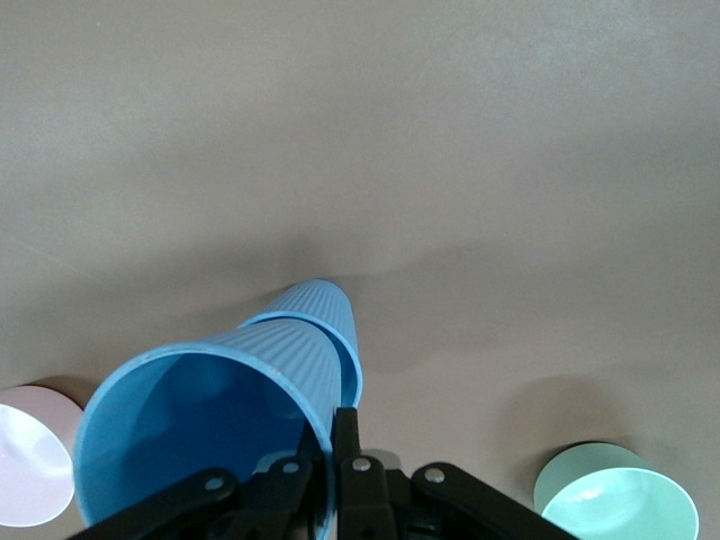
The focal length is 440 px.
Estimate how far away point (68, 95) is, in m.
0.31
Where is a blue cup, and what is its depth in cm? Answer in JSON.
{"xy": [226, 399], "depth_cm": 21.5}
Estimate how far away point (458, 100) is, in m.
0.30
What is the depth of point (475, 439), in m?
0.37
